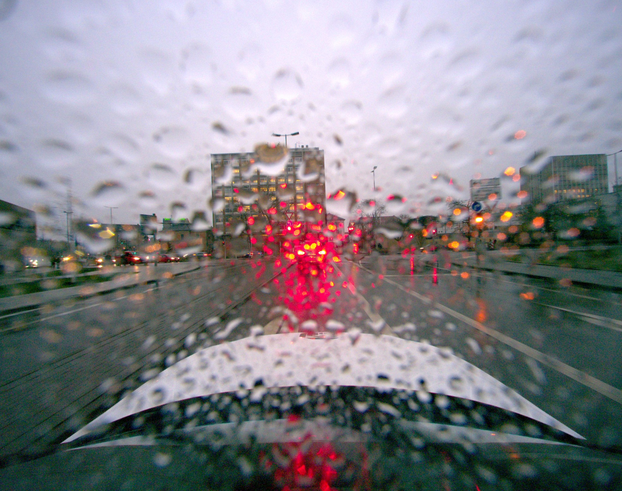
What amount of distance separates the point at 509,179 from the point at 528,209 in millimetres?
1953

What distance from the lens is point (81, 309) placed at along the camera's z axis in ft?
21.5

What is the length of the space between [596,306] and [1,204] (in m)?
43.3

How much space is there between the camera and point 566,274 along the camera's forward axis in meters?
9.09

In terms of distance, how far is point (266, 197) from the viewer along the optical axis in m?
21.9

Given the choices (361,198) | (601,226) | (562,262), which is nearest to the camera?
(562,262)

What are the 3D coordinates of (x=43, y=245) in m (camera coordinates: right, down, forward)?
(-18.75, 0.10, 16.03)

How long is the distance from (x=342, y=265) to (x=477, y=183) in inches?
483

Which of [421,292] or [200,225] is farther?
[200,225]

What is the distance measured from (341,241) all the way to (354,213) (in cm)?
445

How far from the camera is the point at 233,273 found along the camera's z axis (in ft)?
123

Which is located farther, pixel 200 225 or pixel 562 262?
pixel 200 225

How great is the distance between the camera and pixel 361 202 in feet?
81.3

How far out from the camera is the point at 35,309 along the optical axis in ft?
22.5

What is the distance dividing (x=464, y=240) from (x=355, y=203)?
1210cm

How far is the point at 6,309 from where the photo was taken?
6.59 meters

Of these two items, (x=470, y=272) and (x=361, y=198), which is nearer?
(x=470, y=272)

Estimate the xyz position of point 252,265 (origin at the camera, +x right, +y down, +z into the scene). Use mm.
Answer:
(-10375, 3445, 38557)

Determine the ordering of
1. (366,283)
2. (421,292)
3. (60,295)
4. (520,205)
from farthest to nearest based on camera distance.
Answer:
(366,283) → (520,205) → (60,295) → (421,292)

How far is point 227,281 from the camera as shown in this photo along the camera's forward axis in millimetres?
10306

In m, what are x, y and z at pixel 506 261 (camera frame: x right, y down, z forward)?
(11.36, 1.01, 13.83)

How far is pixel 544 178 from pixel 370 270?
13.2 m

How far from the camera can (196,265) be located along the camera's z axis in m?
64.4
